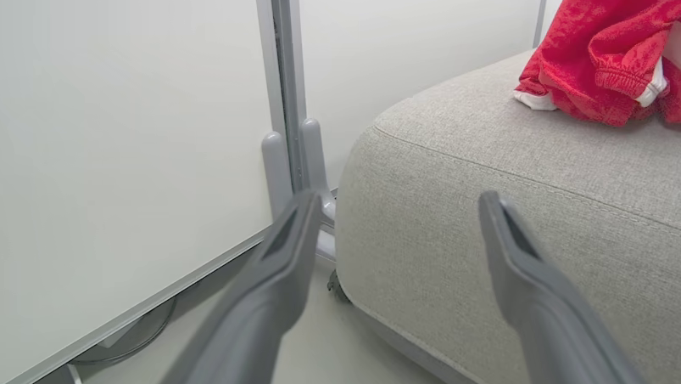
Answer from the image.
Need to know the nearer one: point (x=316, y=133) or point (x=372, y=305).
Point (x=372, y=305).
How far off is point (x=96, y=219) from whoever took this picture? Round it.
About 53 centimetres.
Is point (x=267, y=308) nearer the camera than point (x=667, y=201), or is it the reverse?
Point (x=267, y=308).
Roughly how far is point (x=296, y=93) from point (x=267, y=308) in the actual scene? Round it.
About 64 centimetres.
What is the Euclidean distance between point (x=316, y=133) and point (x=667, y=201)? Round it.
About 57 centimetres.
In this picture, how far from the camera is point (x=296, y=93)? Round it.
About 69 centimetres.
